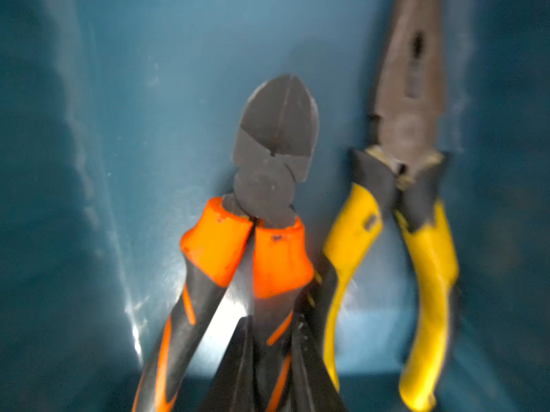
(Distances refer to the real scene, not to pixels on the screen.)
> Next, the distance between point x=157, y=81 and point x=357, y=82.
Close to 3.0 inches.
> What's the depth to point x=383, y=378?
Its depth is about 4.6 inches.
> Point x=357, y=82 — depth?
Around 3.5 inches.
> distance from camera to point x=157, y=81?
3.4 inches from the camera.
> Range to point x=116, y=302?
It's 4.1 inches away.
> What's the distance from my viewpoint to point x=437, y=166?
Maybe 3.3 inches.
